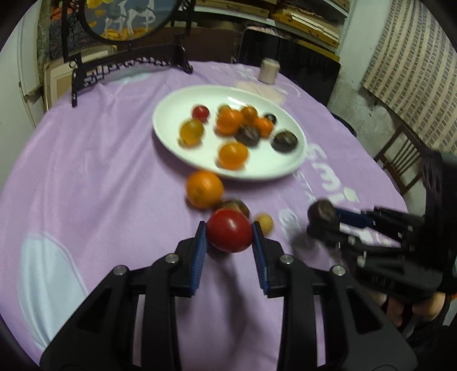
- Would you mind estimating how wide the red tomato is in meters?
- About 0.03 m.
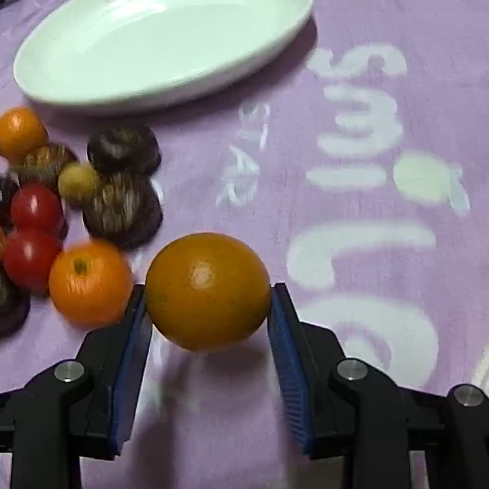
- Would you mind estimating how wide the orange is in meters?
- About 0.03 m.
